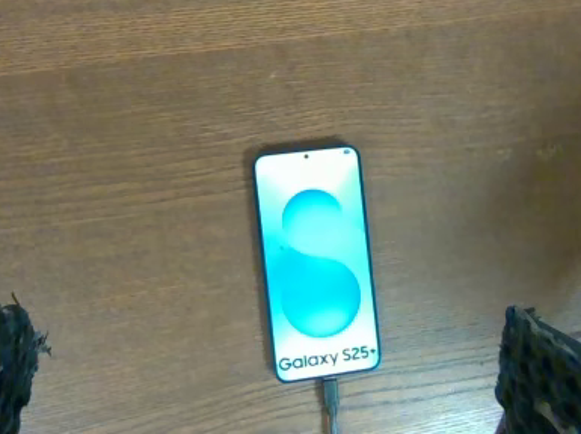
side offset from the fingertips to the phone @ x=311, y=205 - 24 mm to the right
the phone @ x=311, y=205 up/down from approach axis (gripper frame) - 103 mm down
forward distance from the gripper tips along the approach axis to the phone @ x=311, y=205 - 221 mm
